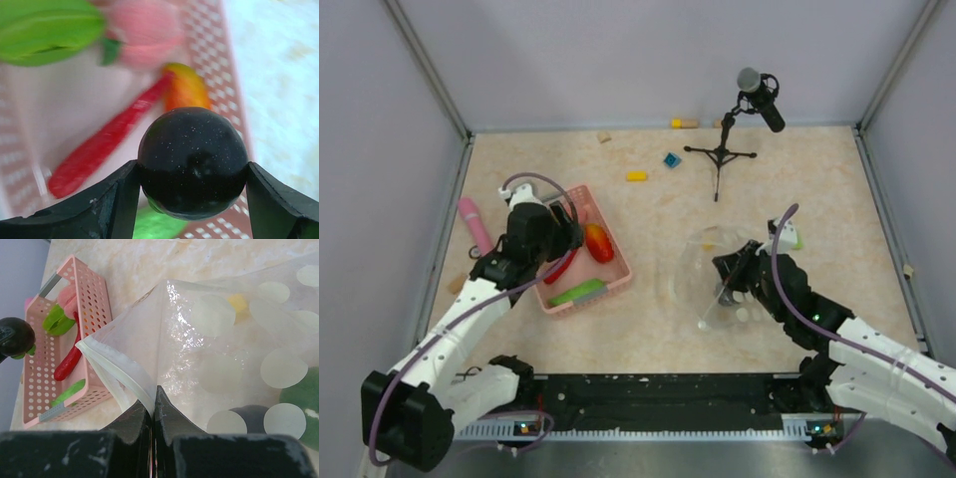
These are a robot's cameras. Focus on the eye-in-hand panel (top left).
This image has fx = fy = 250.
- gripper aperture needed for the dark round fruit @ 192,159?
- Maybe 5.8 cm.
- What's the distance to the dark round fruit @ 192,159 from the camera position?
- Maybe 11.7 cm.
